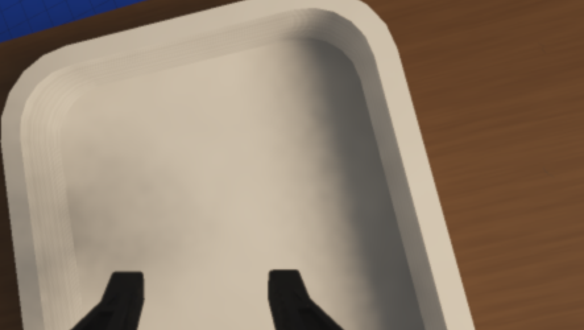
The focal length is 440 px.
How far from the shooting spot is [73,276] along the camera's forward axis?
166mm

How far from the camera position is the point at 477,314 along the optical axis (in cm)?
17.6

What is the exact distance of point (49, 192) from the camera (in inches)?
6.25

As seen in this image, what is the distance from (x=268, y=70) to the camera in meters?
0.178

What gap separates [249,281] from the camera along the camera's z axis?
171 mm

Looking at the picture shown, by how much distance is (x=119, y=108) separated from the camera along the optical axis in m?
0.175

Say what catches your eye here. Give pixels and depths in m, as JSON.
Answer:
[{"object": "tray", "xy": [231, 199], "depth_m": 0.174}]

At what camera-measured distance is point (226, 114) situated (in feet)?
0.578
